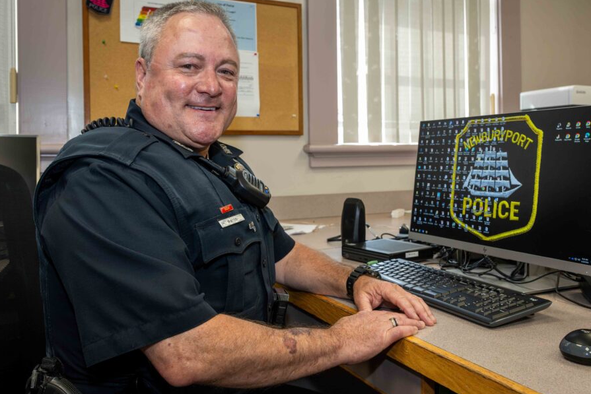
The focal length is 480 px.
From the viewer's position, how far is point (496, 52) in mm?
2770

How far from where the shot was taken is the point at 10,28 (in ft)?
6.06

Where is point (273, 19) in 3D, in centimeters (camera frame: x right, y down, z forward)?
(-10, -82, 222)

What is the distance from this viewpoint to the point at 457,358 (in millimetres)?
695

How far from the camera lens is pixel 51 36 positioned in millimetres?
1860

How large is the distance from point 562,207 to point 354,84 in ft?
5.24

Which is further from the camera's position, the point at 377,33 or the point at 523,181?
the point at 377,33

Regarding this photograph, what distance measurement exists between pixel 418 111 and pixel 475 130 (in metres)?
1.47

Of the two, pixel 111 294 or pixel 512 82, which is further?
pixel 512 82

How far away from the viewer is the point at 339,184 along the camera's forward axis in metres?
2.42

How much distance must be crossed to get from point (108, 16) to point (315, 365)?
1691 millimetres

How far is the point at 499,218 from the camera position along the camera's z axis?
1079 mm

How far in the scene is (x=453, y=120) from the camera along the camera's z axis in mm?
1229

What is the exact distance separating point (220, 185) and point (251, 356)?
0.36m

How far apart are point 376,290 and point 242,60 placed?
4.89 ft

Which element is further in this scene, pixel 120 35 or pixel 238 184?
pixel 120 35

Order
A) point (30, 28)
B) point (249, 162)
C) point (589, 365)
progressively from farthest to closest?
point (249, 162) > point (30, 28) > point (589, 365)

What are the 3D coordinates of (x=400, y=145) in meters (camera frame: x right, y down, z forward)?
(0.55, -0.27, 2.51)

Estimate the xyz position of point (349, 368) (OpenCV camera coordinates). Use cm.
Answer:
(12, 37, 104)

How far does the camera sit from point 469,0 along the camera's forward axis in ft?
8.88

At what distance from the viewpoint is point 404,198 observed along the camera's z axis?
8.46 feet

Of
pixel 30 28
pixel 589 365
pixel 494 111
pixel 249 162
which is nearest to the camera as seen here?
pixel 589 365

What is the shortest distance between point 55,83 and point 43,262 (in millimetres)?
1267
